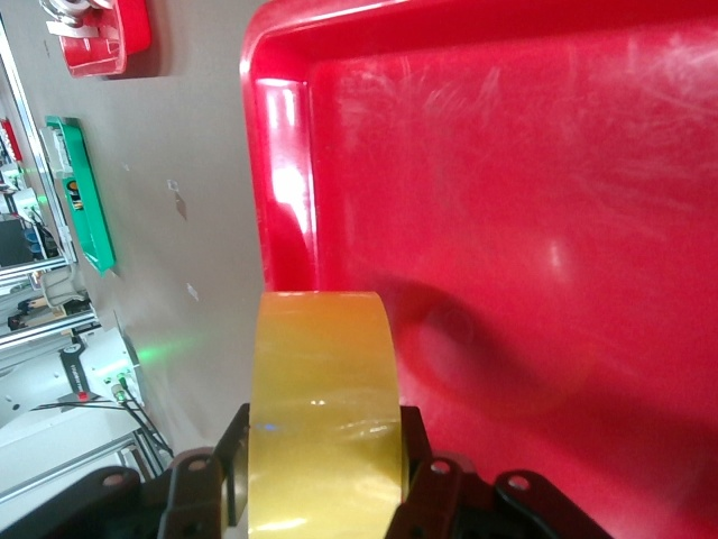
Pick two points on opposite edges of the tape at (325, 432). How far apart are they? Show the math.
Real size ~ 4.6 cm
Edge pixels: (250, 416), (399, 416)
Size in the image = 399 - 250 = 149 px
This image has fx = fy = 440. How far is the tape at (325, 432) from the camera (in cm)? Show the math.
Depth = focal length * real size / size in the image = 440 * 4.6 / 149 = 13.6 cm
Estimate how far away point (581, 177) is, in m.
0.139
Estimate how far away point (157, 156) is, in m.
0.490
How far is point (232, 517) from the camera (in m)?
0.124
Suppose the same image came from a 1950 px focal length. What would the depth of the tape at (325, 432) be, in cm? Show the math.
Depth = focal length * real size / size in the image = 1950 * 4.6 / 149 = 60.2 cm
